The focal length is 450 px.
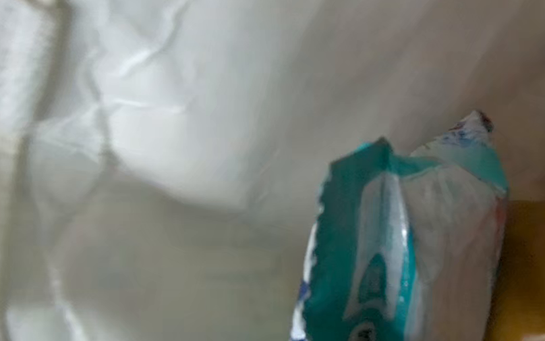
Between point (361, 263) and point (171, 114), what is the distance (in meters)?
0.052

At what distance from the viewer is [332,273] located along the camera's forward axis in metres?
0.084

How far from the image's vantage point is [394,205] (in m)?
0.089

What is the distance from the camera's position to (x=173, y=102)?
0.103m

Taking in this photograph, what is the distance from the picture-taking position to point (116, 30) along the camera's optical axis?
89 mm

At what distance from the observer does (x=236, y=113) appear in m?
0.112

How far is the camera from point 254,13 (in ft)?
0.311

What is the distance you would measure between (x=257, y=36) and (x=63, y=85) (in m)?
0.038

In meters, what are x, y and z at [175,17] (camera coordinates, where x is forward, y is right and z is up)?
(0.090, -0.017, 0.027)

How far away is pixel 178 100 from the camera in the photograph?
103 mm

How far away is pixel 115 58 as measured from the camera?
9.3cm

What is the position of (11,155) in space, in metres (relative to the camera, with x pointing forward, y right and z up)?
(0.103, -0.051, 0.003)

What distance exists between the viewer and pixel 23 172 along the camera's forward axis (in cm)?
10.5

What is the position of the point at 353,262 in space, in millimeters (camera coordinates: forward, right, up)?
(86, 16, -17)
